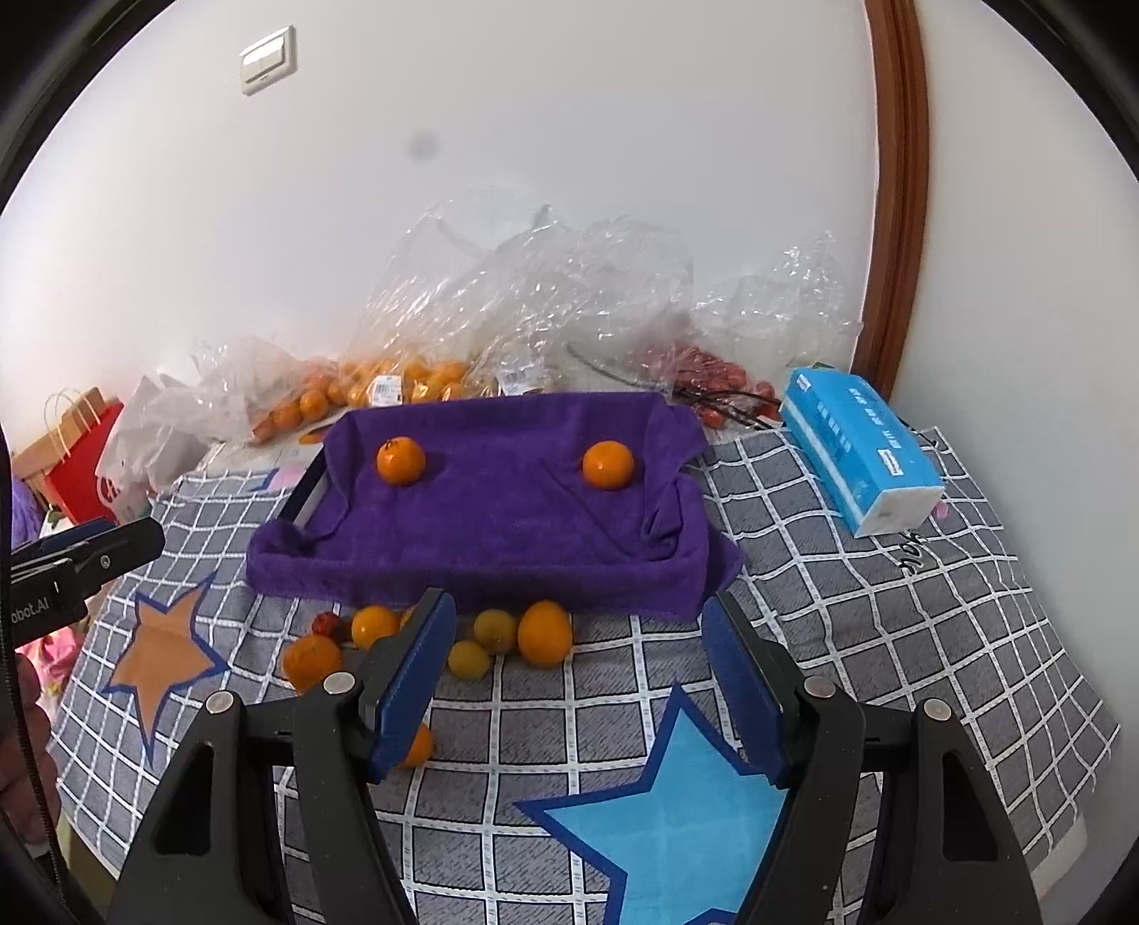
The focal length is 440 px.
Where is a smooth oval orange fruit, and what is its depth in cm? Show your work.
Pixel: (606, 464)
Opposite edges: (581, 465), (635, 465)
Span in pixels = 635 - 581 = 54 px
Real span ~ 4.1 cm
Distance from the camera = focal length * real span / span in pixels = 440 * 4.1 / 54 = 33.4 cm
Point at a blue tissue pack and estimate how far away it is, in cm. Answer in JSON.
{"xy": [883, 486], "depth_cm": 25.3}
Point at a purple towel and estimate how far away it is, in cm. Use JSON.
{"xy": [504, 521], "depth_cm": 32.8}
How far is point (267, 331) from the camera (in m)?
0.499
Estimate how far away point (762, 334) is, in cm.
43.7
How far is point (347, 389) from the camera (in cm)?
48.9
